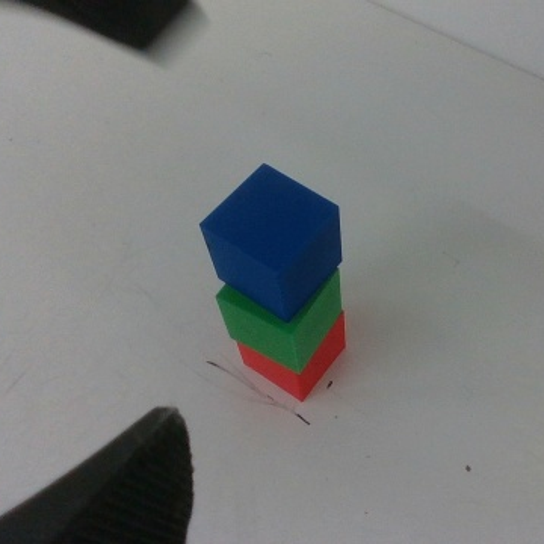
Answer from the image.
Query: Edge to edge, how wide is the blue cube at 271,228? Answer in a sentence.
Result: The true width of the blue cube at 271,228 is 6.8 cm.
Query: I'd like the distance from the camera to the blue cube at 271,228. Answer in a sentence.
Result: The camera sees the blue cube at 271,228 at a depth of 34.4 cm.
Query: The green cube at 281,339 is how far from the camera? Answer in a sentence.
Result: The distance from the camera to the green cube at 281,339 is 38.5 cm.
